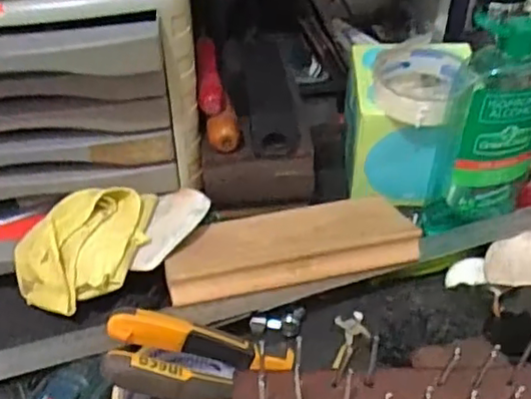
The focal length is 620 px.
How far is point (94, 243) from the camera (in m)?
0.507
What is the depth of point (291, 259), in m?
0.502
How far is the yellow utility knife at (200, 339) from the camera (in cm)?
41.6
